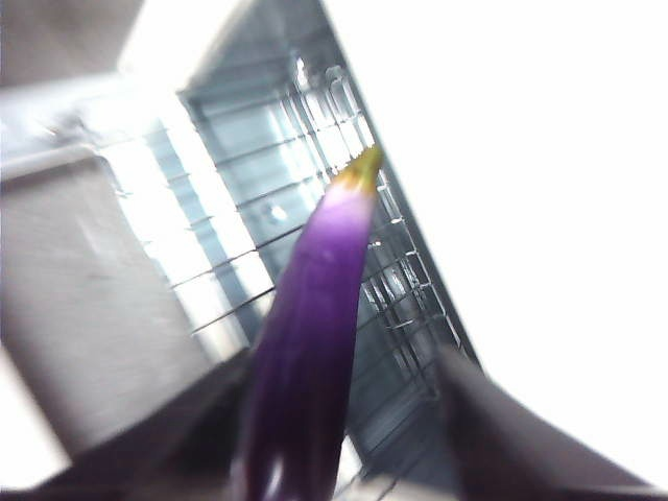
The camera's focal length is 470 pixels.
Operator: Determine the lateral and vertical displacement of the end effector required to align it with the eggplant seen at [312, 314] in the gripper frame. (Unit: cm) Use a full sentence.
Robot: The horizontal and vertical correction to target the eggplant seen at [312, 314] is 0.9 centimeters to the left and 0.9 centimeters up.
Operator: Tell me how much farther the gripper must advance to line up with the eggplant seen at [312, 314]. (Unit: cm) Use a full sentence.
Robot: For the fingertips to be even with the eggplant seen at [312, 314], the arm must advance 0.9 centimeters.
